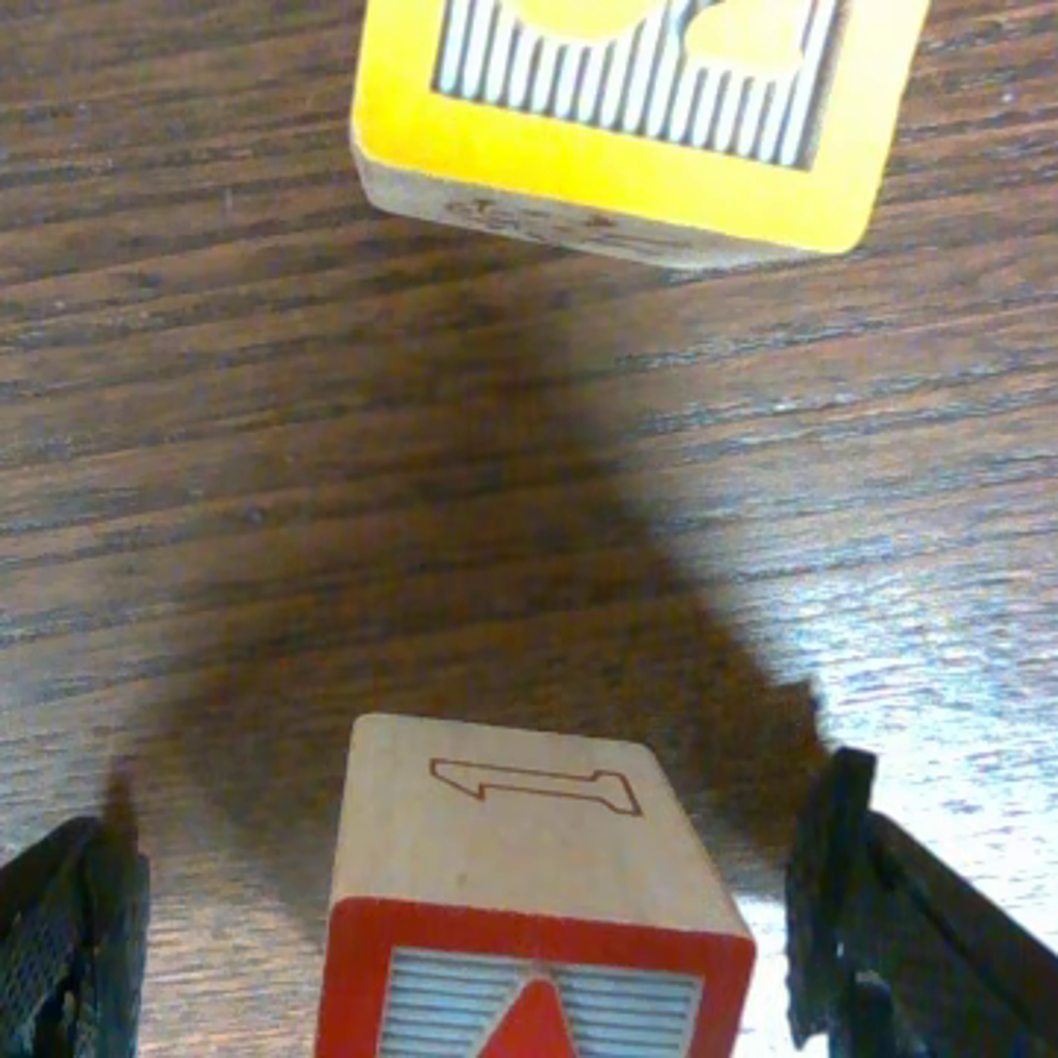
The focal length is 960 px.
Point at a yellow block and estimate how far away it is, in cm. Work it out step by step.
Pixel: (639, 107)
Edges: (348, 135), (891, 135)
Size in the image = 891 - 348 = 543 px
Actual size ≈ 3.0 cm
Depth = focal length · actual size / size in the image = 960 · 3.0 / 543 = 5.3 cm
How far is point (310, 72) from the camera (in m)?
0.079
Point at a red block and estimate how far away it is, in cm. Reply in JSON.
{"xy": [542, 880], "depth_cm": 7.0}
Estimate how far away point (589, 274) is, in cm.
8.3
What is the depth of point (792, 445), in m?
0.087
